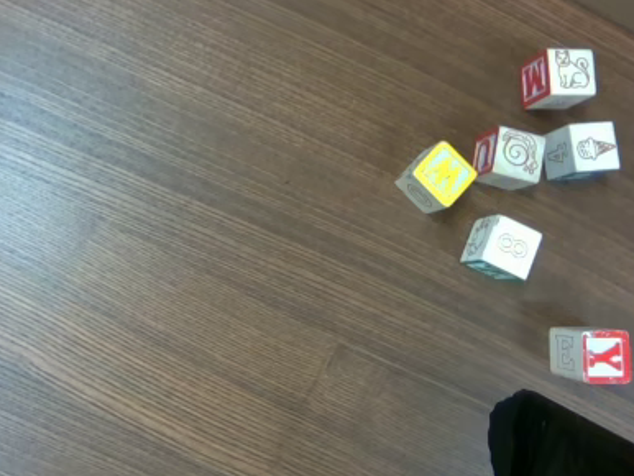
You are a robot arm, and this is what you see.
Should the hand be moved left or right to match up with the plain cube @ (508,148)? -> right
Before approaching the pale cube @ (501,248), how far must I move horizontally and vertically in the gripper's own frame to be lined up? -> right 5.9 inches, down 2.9 inches
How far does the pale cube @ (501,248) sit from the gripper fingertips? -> approx. 10.4 inches
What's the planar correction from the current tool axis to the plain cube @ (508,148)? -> right 6.1 inches, down 0.9 inches
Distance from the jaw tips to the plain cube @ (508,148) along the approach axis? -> approx. 9.4 inches
